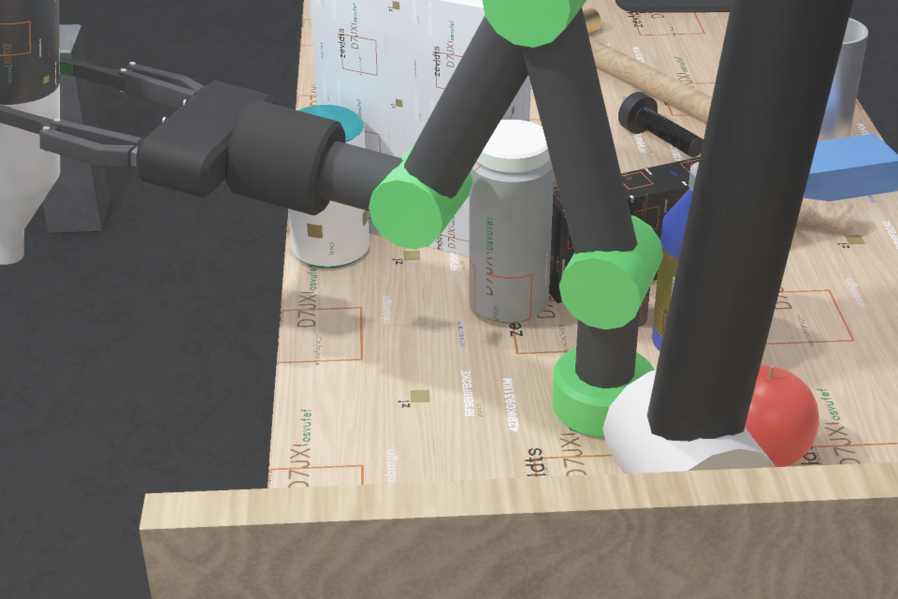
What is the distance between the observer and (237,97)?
3.472ft

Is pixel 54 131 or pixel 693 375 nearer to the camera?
pixel 693 375

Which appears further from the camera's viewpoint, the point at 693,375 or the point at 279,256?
the point at 279,256

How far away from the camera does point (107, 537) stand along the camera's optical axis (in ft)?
6.150

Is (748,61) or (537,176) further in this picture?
(537,176)

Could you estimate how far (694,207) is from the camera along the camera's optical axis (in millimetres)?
656

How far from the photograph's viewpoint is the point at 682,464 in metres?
0.698

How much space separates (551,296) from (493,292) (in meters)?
0.069

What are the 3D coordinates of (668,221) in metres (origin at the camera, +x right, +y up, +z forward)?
(0.159, 0.057, 1.029)

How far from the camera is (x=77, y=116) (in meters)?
2.366

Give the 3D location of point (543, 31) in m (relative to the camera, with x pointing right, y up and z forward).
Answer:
(0.057, 0.160, 0.845)

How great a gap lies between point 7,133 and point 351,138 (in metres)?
0.259

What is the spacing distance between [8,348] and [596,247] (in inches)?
59.75

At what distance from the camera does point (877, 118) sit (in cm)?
283.1

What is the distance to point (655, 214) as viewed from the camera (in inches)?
44.15

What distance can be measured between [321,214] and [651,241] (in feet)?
1.005

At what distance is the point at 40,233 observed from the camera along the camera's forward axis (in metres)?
2.497
